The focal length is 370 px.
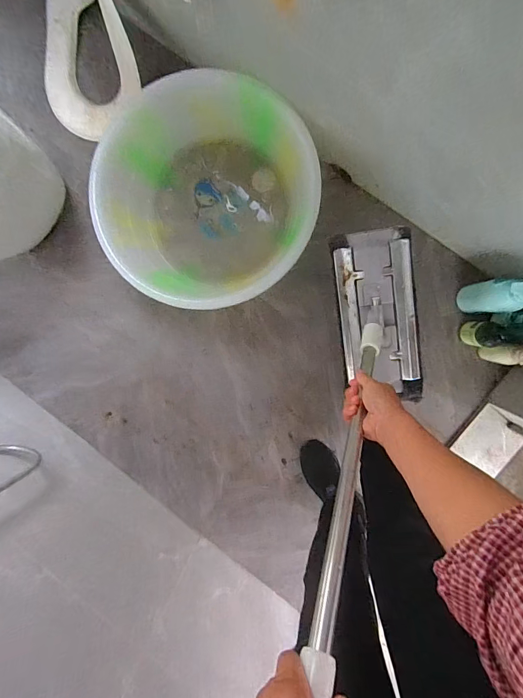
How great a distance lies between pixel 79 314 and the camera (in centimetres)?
107.7

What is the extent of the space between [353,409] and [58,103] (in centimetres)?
108.3

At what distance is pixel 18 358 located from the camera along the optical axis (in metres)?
1.083

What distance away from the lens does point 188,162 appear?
0.961 m

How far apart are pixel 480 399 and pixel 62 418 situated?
3.828ft

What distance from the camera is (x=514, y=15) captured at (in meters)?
0.341

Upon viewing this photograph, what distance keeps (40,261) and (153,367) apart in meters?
0.446

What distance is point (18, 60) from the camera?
93.3 centimetres

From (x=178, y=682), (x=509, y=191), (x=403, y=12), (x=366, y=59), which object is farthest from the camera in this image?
(x=178, y=682)

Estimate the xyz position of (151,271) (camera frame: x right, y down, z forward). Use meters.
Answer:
(-0.281, -0.199, 0.934)

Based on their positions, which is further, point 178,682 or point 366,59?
point 178,682

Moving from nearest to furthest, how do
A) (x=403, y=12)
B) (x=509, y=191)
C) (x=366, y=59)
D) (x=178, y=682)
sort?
(x=403, y=12)
(x=366, y=59)
(x=509, y=191)
(x=178, y=682)

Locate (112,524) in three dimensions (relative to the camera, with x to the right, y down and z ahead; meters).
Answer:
(-0.357, 0.419, 0.903)

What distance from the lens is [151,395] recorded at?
3.537 feet

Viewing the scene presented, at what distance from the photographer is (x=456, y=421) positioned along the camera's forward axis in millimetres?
988

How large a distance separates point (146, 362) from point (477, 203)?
2.936 feet

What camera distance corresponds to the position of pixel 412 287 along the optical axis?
731 millimetres

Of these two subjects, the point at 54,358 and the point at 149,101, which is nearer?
the point at 149,101

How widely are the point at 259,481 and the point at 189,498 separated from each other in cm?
20.8

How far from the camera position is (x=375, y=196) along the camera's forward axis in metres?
0.918

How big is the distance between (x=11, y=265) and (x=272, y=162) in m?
0.794

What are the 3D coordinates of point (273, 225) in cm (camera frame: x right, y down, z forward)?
(3.2, -31.6, 92.5)

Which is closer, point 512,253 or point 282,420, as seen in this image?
point 512,253
